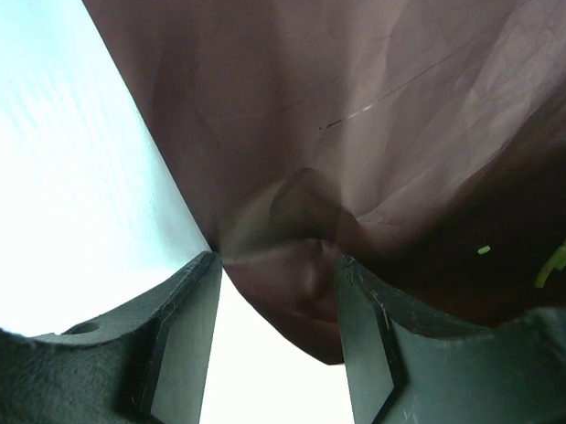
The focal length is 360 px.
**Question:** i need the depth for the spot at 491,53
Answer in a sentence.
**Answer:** The depth of the spot at 491,53 is 128mm.

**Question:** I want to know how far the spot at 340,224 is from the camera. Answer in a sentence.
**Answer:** The spot at 340,224 lies at roughly 153mm from the camera.

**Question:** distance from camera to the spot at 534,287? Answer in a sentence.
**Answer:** The distance between the lens and the spot at 534,287 is 210mm.

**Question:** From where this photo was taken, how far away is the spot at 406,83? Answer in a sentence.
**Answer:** The spot at 406,83 lies at roughly 125mm from the camera.

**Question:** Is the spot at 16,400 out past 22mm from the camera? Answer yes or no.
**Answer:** Yes.

